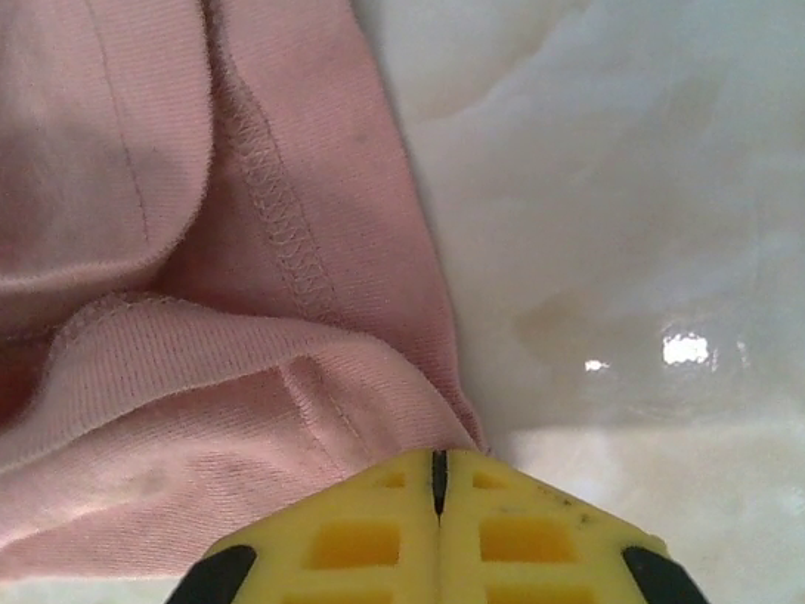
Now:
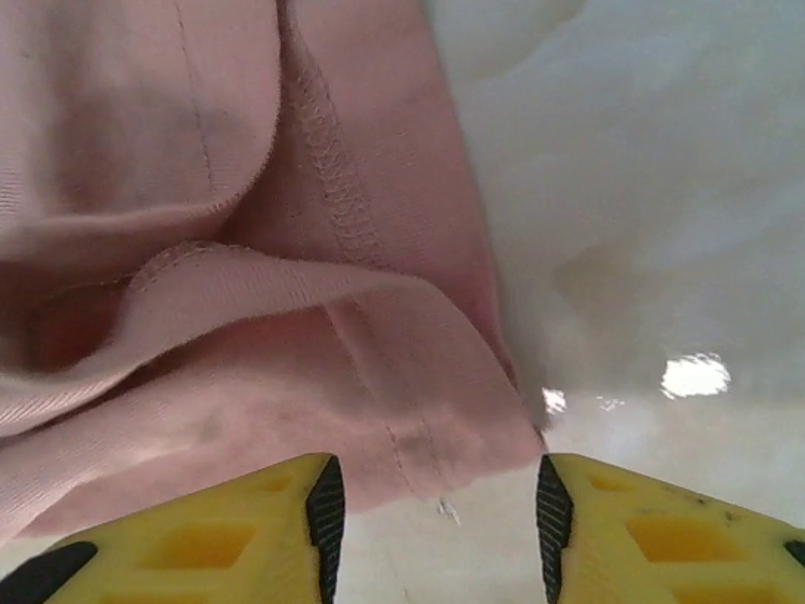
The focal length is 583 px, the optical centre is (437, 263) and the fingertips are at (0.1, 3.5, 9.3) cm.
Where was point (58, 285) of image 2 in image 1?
out of view
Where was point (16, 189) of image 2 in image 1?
out of view
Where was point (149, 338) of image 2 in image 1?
[72, 412]
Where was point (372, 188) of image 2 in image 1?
[321, 230]
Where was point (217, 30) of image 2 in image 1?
[143, 60]
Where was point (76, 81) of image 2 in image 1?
out of view
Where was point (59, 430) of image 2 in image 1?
out of view
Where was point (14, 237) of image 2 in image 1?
out of view
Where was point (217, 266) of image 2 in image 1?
[145, 327]
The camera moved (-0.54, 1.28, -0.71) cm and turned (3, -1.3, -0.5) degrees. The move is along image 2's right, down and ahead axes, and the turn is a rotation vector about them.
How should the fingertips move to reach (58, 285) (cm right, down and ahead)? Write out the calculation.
Match in image 1: out of view, so can't triangulate
Depth ≈ 10.3 cm
Right of the camera = (x − centre x) × depth / focal length = (58 − 437) × 10.3 / 583 = -6.7 cm
Down from the camera = (y − centre y) × depth / focal length = (285 − 263) × 10.3 / 583 = 0.4 cm
Offset = (right, down, depth) − fingertips = (-6.7, 0.4, 10.3) − (0.1, 3.5, 9.3) = (-6.8, -3.1, 1.0) cm
If I closed now, would that point be between the fingertips? no
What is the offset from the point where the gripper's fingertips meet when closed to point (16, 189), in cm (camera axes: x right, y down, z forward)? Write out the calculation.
Match in image 1: out of view, so can't triangulate
Depth ≈ 10.4 cm
Right of the camera = (x − centre x) × depth / focal length = (16 − 437) × 10.4 / 583 = -7.5 cm
Down from the camera = (y − centre y) × depth / focal length = (189 − 263) × 10.4 / 583 = -1.3 cm
Offset = (right, down, depth) − fingertips = (-7.5, -1.3, 10.4) − (0.1, 3.5, 9.3) = (-7.6, -4.8, 1.1) cm
If I closed now, would that point be between the fingertips? no
